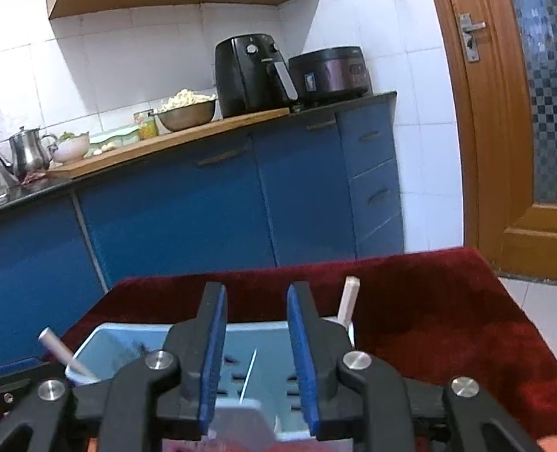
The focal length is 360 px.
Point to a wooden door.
(542, 40)
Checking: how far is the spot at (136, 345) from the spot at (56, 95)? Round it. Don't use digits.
One hundred seven centimetres.
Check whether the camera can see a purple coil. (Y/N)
N.
